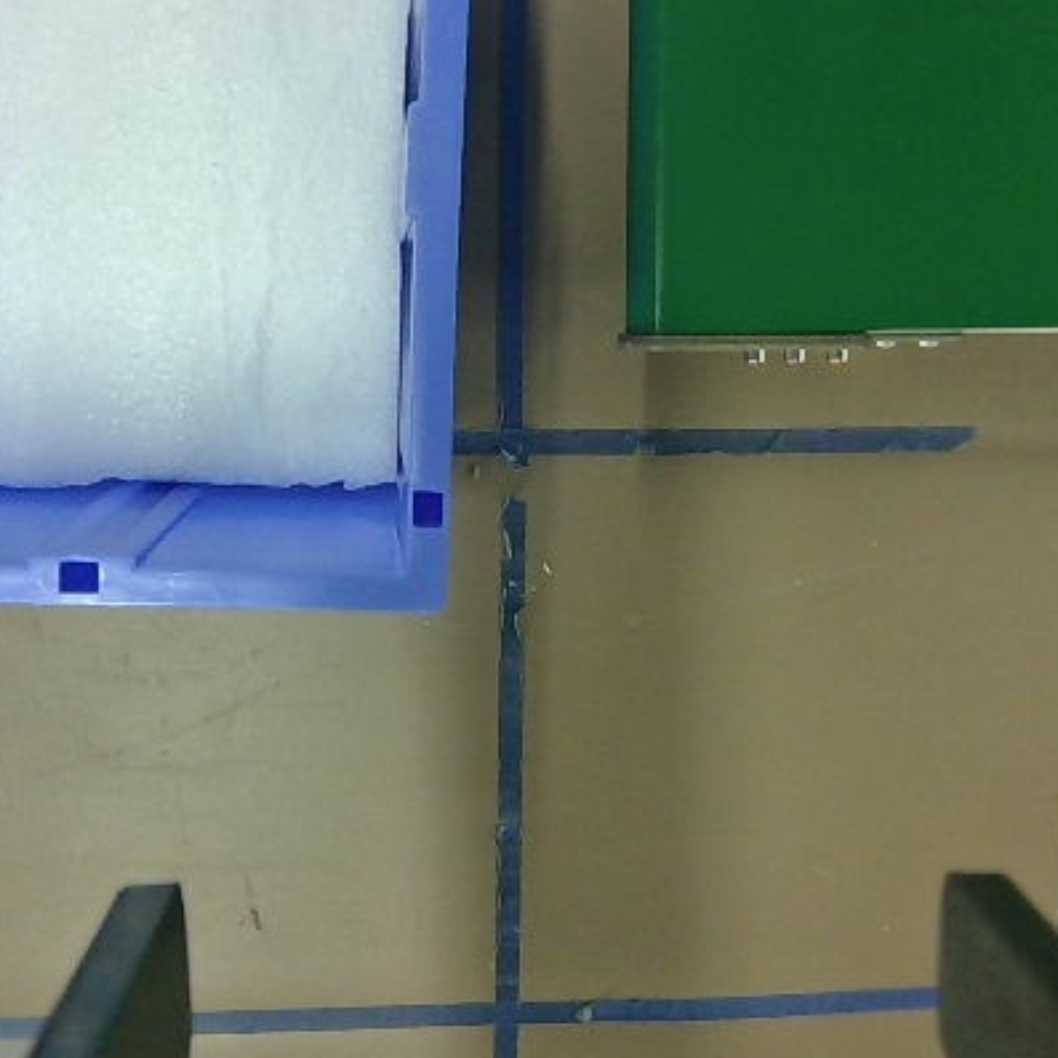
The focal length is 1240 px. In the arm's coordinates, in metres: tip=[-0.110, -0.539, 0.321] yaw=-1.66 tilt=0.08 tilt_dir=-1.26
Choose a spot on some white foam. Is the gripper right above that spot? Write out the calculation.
White foam: pixel (163, 6)
Going straight down, the gripper lands at: (438, 544)
Gap right in the image ≈ -0.093 m
Gap up in the image ≈ 0.195 m
Image right, in the arm's axes = (cos(yaw), sin(yaw)) = (cos(-1.66), sin(-1.66)) = (-0.089, -0.996)
Image up, in the arm's axes = (-sin(yaw), cos(yaw)) = (0.996, -0.089)
Move = gap right × image right + gap up × image up = -0.093 × (-0.089, -0.996) + 0.195 × (0.996, -0.089) = (0.202, 0.075) m
Target = tip + move = (-0.110, -0.539) + (0.202, 0.075) = (0.092, -0.464) m
Distance to move = √(0.202² + 0.075²) = 0.215 m
Lined up (within 0.02 m)? 0.215 ≥ 0.02, so no
